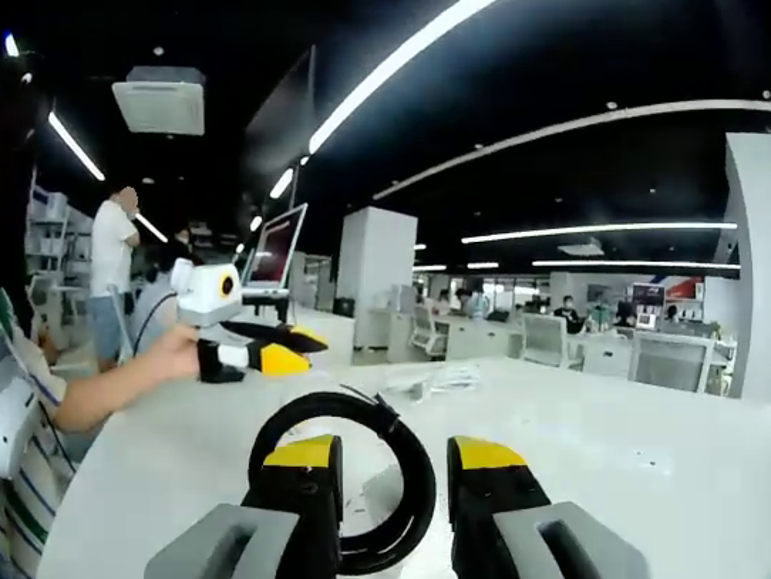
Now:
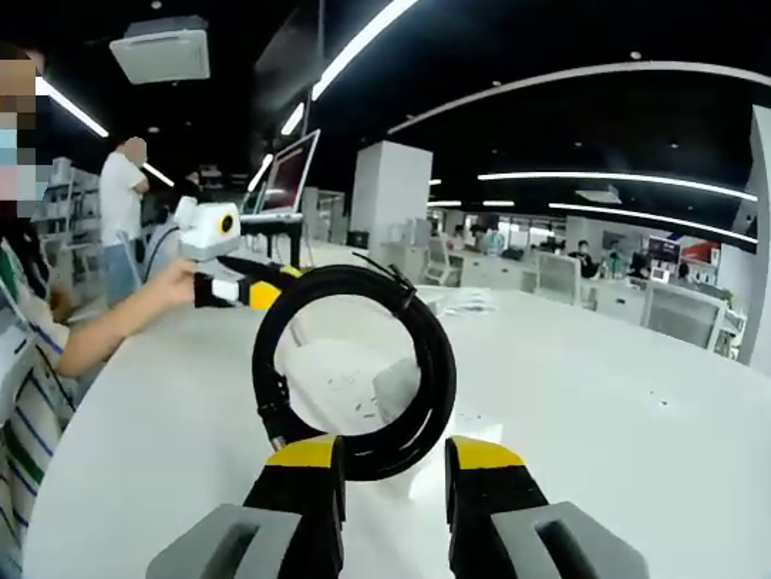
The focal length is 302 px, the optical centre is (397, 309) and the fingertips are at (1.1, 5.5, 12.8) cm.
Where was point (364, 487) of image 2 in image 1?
out of view
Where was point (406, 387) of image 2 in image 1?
[392, 493]
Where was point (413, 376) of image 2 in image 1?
[398, 483]
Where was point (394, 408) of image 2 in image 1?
[382, 511]
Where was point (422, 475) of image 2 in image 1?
[410, 566]
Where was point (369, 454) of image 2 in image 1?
[360, 552]
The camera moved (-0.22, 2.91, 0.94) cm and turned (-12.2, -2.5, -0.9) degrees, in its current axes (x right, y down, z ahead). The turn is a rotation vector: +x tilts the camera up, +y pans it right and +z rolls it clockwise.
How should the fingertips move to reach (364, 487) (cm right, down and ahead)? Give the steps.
In image 1: out of view, so can't triangulate
Depth by eye ≈ 16.9 cm
Right of the camera ≈ -2.1 cm
Down from the camera ≈ 11.4 cm
From the fingertips = (right, down, depth) − fingertips = (-2.1, 11.4, 16.9) − (1.1, 5.5, 12.8) = (-3.2, 5.9, 4.1) cm
Between the fingers? no
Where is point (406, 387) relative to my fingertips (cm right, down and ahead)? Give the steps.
In image 1: (392, 493)
Lens distortion: too large to triangulate
Depth by eye ≈ 15.5 cm
Right of the camera = (x − centre x) × depth / focal length = (406 − 397) × 15.5 / 302 = 0.5 cm
Down from the camera = (y − centre y) × depth / focal length = (387 − 309) × 15.5 / 302 = 4.0 cm
From the fingertips = (right, down, depth) − fingertips = (0.5, 4.0, 15.5) − (1.1, 5.5, 12.8) = (-0.6, -1.5, 2.7) cm
Between the fingers? no
